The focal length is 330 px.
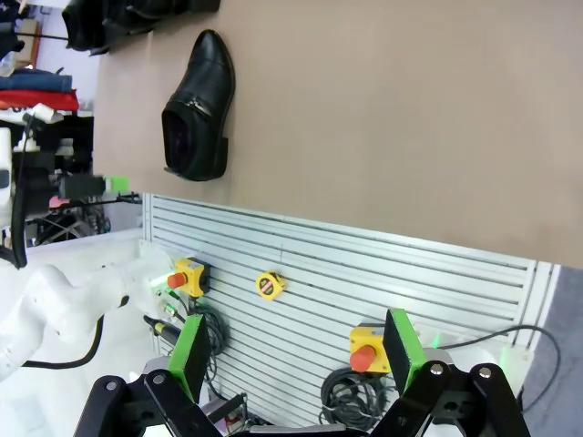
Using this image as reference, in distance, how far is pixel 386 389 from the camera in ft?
1.904

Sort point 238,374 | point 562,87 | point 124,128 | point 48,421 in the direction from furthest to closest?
1. point 48,421
2. point 238,374
3. point 124,128
4. point 562,87

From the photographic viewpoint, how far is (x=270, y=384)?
787 mm

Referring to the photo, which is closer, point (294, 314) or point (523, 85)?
point (523, 85)

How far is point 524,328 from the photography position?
1.449 feet

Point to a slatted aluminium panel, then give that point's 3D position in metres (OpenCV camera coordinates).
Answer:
(364, 274), at (0.137, 0.088, 0.601)

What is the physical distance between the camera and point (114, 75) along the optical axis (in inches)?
29.12

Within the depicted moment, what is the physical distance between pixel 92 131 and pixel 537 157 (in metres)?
1.963

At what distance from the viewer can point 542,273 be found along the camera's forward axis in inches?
16.62

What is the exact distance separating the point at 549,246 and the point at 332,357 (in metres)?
0.492

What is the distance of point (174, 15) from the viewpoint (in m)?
0.494

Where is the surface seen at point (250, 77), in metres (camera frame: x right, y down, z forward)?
(-0.068, -0.246, 0.507)

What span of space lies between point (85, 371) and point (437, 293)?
2036mm

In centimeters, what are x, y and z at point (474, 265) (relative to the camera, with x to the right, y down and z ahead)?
(30.2, 6.4, 48.7)

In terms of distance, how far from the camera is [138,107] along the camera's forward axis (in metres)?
0.689

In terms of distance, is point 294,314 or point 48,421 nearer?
point 294,314

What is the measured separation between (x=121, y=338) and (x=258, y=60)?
200.9 cm

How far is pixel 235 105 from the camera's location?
1.744 ft
